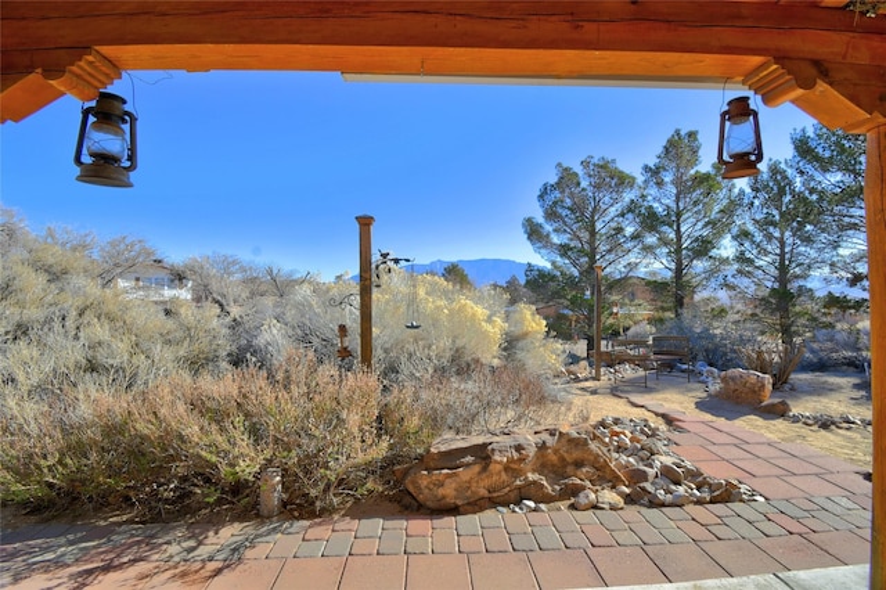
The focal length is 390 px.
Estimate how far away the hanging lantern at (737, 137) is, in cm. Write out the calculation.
Opposite edges: (735, 97), (743, 178)
Real span ≈ 33.4 cm
Span in the image = √((743 - 735)² + (178 - 97)²) = 81 px
Distance from the camera = focal length · real span / span in the image = 390 · 33.4 / 81 = 160.8 cm
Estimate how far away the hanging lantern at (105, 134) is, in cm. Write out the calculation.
Opposite edges: (105, 91), (105, 186)
Real span ≈ 36.2 cm
Span in the image = 186 - 91 = 95 px
Distance from the camera = focal length · real span / span in the image = 390 · 36.2 / 95 = 148.6 cm
